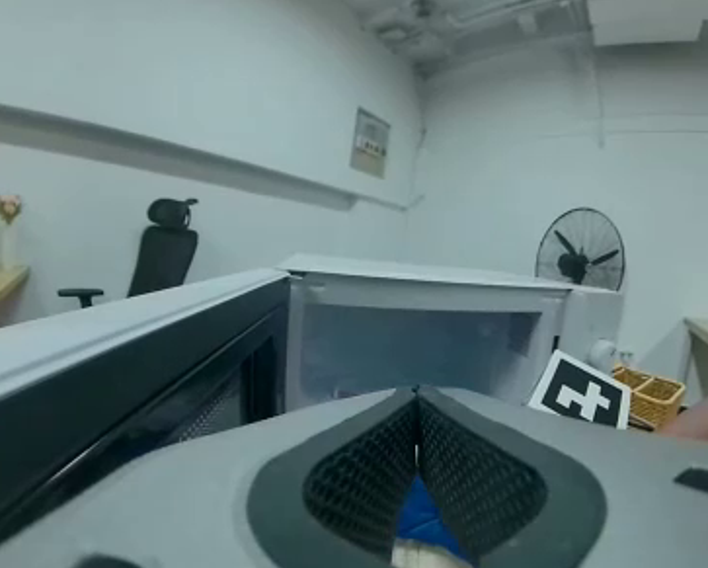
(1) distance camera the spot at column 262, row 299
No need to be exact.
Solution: approx. 19 centimeters
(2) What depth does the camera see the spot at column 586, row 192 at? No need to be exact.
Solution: approx. 172 centimeters
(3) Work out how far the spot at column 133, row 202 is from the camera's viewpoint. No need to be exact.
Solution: approx. 146 centimeters
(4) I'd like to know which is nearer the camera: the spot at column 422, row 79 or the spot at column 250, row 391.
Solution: the spot at column 250, row 391
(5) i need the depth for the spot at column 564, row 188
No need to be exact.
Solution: approx. 184 centimeters
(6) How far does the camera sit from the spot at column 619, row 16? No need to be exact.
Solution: approx. 102 centimeters
